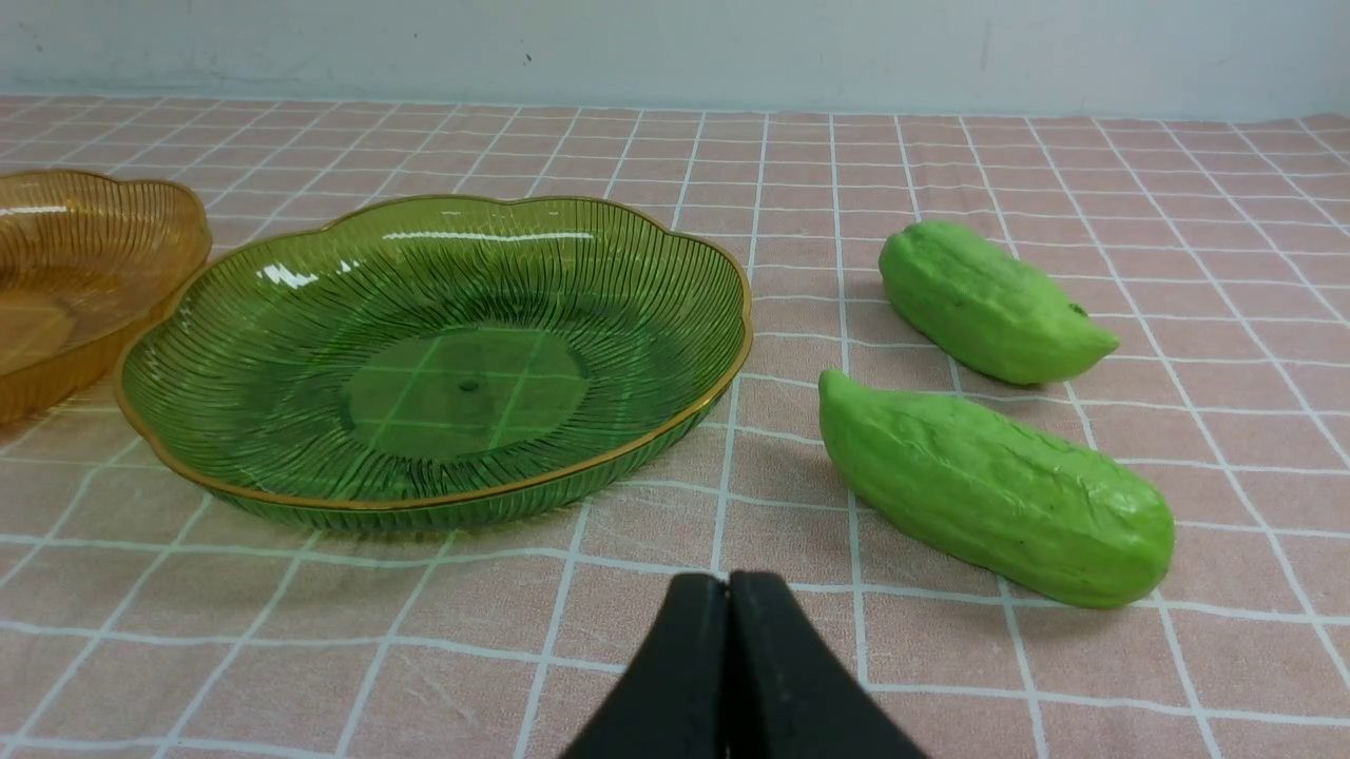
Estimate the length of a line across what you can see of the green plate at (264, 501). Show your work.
Physical span ≈ 23.9 cm
Edges: (117, 378), (751, 347)
Span in pixels = √((751 − 117)² + (378 − 347)²) = 635 px
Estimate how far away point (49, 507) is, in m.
0.35
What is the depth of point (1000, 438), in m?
0.33
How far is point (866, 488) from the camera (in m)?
0.34
